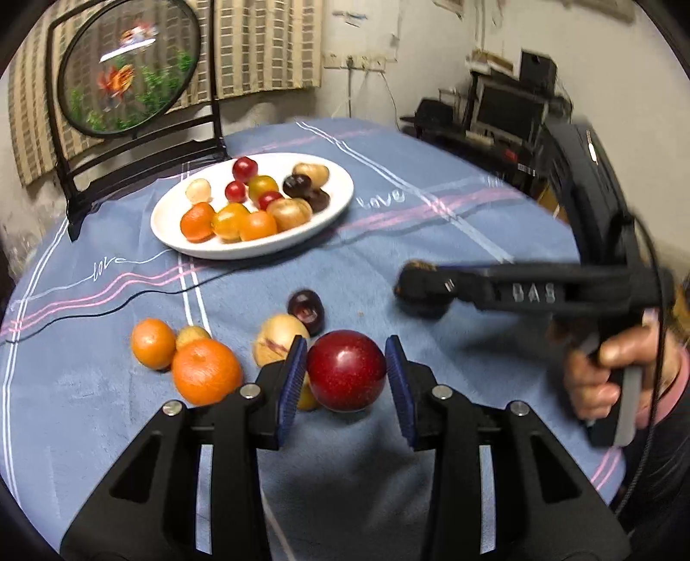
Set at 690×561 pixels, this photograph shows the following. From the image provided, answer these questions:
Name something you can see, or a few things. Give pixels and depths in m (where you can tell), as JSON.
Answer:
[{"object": "dark plum", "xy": [305, 305], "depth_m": 0.182}, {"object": "bigger orange", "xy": [207, 376], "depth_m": 0.129}, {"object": "tan round fruit", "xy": [278, 342], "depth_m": 0.150}, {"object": "white oval plate", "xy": [340, 194]}, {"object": "small yellowish fruit", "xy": [193, 334]}, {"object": "red plum", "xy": [346, 370], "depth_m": 0.109}]

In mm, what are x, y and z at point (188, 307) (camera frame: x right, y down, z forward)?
(-136, 30, 201)

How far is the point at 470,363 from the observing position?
17.3cm

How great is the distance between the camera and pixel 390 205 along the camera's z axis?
0.330m

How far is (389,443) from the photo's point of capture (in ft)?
0.440

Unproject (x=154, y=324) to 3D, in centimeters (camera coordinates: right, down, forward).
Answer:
(-13.9, 3.7, 15.4)

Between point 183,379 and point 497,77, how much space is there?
1693 mm

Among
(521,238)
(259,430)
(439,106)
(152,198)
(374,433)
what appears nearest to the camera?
(259,430)

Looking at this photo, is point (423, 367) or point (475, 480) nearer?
point (475, 480)

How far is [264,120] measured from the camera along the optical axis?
0.996 meters

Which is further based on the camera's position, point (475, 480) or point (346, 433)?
point (346, 433)

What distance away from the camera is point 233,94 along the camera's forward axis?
791 mm

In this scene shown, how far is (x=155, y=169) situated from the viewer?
389mm

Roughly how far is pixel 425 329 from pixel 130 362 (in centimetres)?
24.2

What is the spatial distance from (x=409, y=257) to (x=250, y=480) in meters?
0.235

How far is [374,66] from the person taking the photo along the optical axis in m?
1.035

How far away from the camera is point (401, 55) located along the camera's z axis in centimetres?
103.4

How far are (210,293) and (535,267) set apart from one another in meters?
0.238
